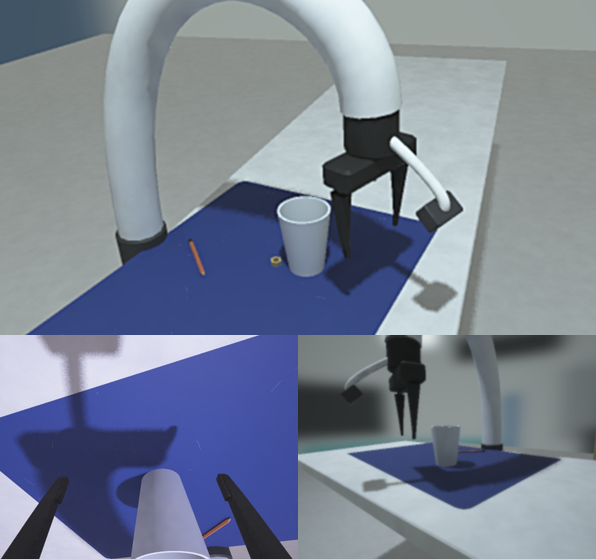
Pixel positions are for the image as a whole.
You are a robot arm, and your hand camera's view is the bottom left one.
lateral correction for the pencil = Right.
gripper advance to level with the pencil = 74 mm.
